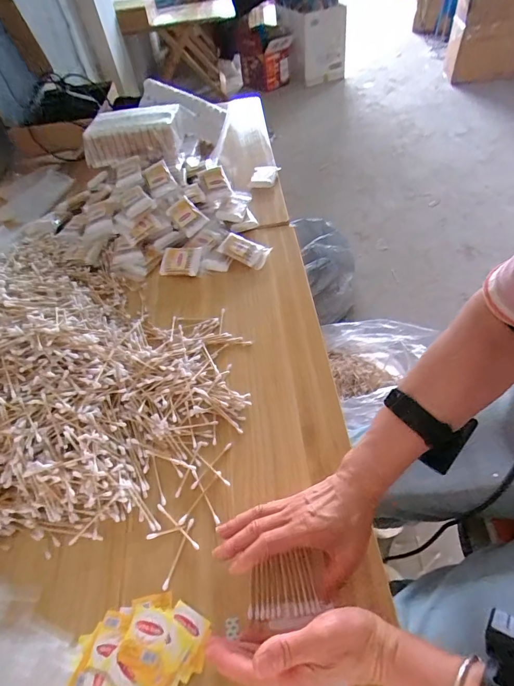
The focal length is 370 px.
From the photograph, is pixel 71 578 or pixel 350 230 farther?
pixel 350 230

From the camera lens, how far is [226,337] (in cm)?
63.5

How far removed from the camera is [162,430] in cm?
51.0

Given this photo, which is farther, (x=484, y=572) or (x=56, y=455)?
(x=56, y=455)

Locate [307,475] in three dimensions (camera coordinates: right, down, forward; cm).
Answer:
(6.2, 16.5, 46.2)

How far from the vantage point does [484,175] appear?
5.747ft

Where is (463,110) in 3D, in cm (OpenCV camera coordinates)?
(117.3, -132.1, 210.6)

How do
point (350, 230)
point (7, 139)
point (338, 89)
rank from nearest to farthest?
point (7, 139) → point (350, 230) → point (338, 89)

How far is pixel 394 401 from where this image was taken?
1.265 feet

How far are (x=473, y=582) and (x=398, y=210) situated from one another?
5.365 feet

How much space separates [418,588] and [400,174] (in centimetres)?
187.1

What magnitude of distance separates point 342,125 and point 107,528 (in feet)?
7.571

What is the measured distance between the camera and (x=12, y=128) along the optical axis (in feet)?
3.592

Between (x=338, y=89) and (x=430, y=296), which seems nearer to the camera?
(x=430, y=296)

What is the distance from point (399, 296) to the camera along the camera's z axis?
142.7 cm

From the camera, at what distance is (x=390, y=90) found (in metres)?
2.326

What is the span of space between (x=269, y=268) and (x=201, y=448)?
1.307 feet

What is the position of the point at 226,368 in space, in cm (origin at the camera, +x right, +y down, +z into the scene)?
(-4.8, 4.0, 58.8)

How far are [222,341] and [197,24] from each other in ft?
7.827

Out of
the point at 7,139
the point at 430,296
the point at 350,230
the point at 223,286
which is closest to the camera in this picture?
the point at 223,286

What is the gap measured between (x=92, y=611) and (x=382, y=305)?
4.190 ft

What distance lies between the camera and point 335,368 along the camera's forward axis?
1.067 meters

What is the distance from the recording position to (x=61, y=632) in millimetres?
384
